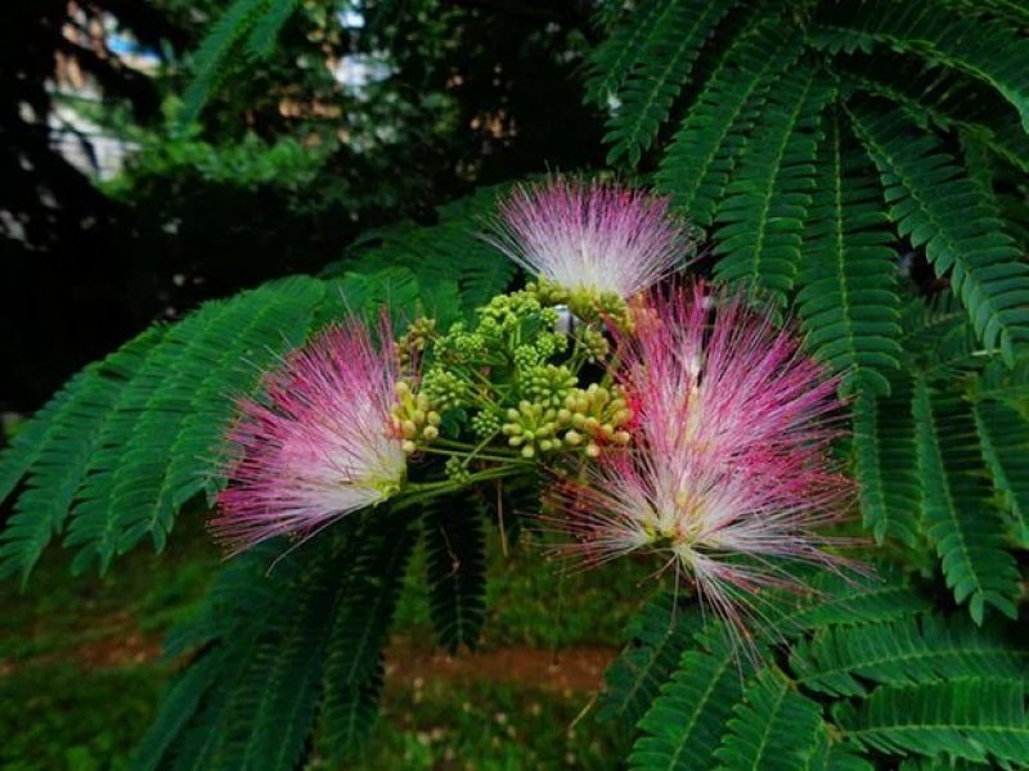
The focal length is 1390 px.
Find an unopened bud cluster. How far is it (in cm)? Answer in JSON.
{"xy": [515, 379], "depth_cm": 38.2}
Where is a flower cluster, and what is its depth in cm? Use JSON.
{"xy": [574, 404], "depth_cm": 36.2}
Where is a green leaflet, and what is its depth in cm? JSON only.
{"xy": [850, 269], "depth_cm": 41.2}
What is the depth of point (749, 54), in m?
0.460
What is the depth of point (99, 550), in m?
0.405
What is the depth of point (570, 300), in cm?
42.1
